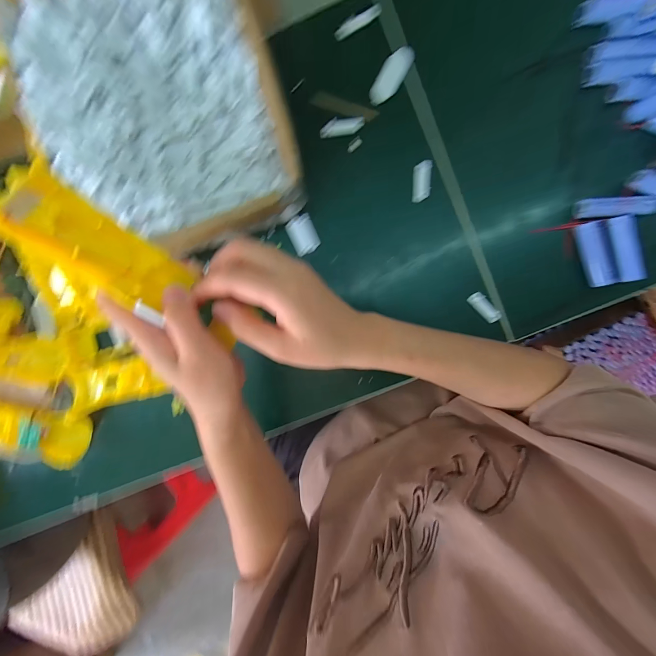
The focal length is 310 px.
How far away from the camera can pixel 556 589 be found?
155 millimetres

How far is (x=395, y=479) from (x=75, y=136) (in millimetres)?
414

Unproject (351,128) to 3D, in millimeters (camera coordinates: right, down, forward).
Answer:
(25, -209, 323)

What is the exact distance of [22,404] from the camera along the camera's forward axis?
1.180ft

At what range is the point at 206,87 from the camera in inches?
11.30

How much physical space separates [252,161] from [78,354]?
0.944 feet

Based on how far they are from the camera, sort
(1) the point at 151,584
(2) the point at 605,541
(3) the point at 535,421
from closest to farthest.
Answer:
(2) the point at 605,541 → (3) the point at 535,421 → (1) the point at 151,584

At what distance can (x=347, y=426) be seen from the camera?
0.410 m

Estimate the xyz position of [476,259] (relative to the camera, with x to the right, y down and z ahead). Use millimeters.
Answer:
(159, -74, 329)

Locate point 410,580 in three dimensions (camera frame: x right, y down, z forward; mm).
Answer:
(55, 169, 207)

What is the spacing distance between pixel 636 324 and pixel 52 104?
1.106 m

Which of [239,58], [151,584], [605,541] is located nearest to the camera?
[605,541]

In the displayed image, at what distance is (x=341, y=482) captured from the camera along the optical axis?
333 mm

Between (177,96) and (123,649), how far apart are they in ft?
6.375

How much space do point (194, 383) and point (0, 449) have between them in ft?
1.060

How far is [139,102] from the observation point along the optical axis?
0.273 m

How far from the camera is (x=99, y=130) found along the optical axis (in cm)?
26.5

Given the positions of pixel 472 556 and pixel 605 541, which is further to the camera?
pixel 472 556

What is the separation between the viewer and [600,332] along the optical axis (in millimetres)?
756

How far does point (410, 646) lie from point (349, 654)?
1.56 inches

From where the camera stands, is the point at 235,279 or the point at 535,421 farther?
the point at 535,421

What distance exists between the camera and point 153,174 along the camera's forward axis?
0.279 metres
